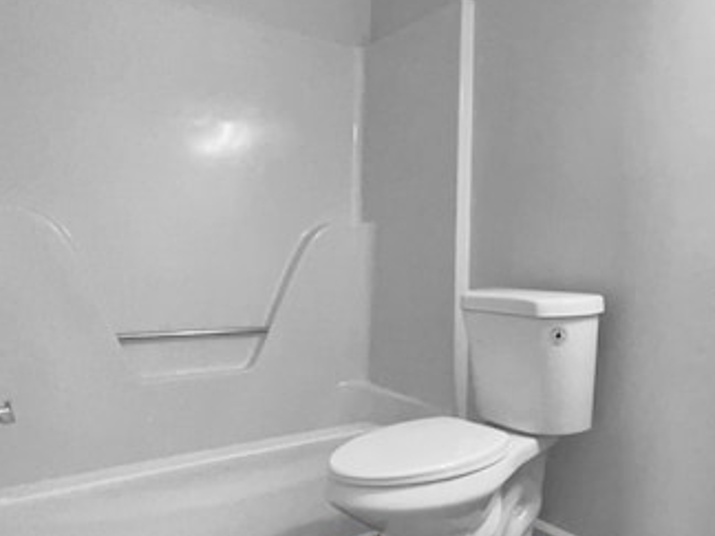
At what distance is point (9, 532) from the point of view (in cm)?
157

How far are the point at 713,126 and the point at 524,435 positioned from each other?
0.92 meters

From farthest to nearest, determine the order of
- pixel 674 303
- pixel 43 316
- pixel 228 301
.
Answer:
pixel 228 301 > pixel 43 316 > pixel 674 303

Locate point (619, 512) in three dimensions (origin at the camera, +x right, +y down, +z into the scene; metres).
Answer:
(0.71, 0.67, 1.56)

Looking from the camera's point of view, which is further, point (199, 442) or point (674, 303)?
point (199, 442)

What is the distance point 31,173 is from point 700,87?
2.02m

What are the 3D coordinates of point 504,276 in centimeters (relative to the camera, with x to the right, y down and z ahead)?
(48, 3, 194)

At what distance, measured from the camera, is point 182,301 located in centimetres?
244

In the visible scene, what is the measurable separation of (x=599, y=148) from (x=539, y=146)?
0.77 ft

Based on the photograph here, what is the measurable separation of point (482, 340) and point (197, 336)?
3.89 ft

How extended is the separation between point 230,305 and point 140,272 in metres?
0.33

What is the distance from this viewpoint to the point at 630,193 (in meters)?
1.53

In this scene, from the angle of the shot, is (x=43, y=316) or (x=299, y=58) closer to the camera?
(x=43, y=316)

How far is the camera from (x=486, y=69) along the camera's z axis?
2.04m

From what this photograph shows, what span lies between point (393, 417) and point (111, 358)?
3.05 feet

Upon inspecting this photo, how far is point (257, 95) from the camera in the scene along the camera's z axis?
254 centimetres

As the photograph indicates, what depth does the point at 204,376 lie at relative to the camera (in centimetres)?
234

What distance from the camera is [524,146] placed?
6.14 feet

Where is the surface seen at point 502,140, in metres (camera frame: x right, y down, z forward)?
(0.48, -0.42, 1.96)

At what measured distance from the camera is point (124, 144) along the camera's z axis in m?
2.35

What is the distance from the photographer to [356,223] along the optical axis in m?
2.64

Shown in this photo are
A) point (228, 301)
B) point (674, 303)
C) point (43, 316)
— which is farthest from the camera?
point (228, 301)

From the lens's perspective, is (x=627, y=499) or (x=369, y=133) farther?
(x=369, y=133)
